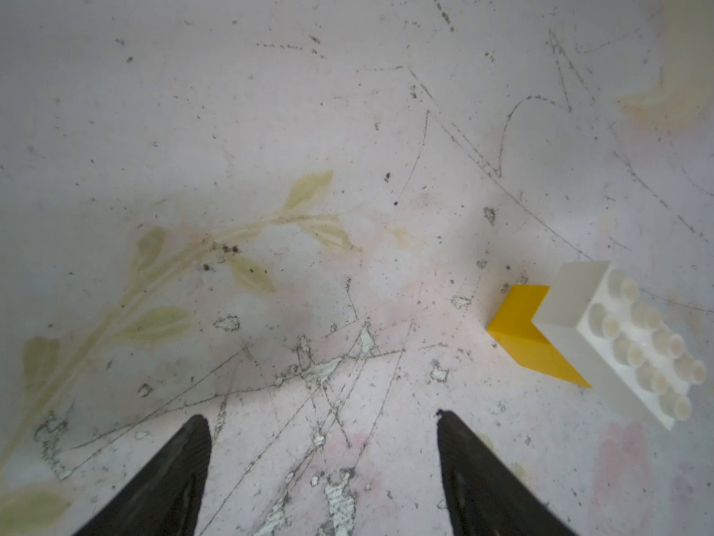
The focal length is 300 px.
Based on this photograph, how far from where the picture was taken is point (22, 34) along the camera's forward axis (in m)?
0.103

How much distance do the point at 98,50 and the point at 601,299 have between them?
222 millimetres

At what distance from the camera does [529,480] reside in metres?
0.187

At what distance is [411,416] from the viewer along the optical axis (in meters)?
0.161

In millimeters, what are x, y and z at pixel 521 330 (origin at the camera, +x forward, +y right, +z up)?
(162, 81, -29)

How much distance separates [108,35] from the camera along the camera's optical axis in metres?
0.114

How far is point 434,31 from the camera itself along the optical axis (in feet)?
0.565

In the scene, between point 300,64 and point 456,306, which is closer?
point 300,64

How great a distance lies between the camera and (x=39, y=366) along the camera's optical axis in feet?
0.341

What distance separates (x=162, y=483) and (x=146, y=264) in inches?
3.29

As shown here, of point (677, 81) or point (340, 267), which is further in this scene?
point (677, 81)

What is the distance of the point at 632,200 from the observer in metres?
0.225

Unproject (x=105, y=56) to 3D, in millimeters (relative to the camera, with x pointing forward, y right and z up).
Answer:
(114, -106, 84)

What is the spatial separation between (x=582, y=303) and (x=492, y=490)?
85mm

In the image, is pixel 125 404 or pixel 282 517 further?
pixel 282 517

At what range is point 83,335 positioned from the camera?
0.359 ft

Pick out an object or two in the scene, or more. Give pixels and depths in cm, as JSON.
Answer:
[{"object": "yellow square brick", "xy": [522, 335], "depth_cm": 15.9}]

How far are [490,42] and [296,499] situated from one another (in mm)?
254
